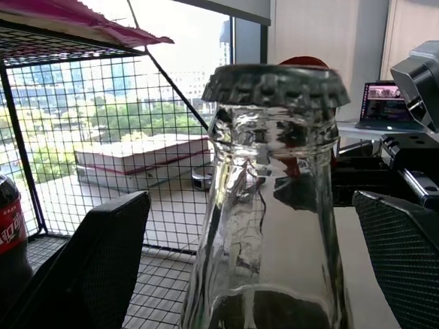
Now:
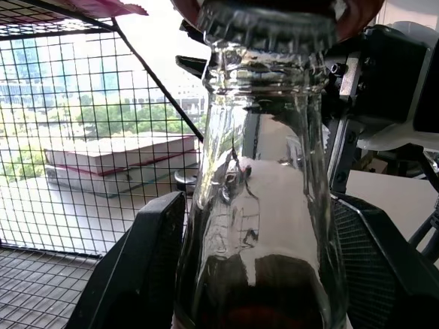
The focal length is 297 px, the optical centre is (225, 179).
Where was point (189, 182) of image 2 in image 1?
[204, 178]
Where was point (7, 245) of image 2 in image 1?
[53, 234]
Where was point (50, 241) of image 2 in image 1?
hidden
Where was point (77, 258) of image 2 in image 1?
hidden
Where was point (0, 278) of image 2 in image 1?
hidden
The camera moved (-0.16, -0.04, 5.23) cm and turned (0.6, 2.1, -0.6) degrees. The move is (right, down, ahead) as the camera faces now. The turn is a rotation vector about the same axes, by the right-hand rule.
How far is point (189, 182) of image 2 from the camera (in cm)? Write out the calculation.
Match in image 1: (204, 178)
Lens distortion: small
Corrected for the turn = (204, 178) rotated by (-0.6, -2.1, 0.6) degrees = (193, 181)
Disparity in x = 193 - 189 = 4 px, too small to triangulate
Depth: about 44.7 cm
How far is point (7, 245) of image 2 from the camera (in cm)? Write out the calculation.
Match in image 1: (53, 234)
Lens distortion: too large to triangulate
Depth: about 30.5 cm
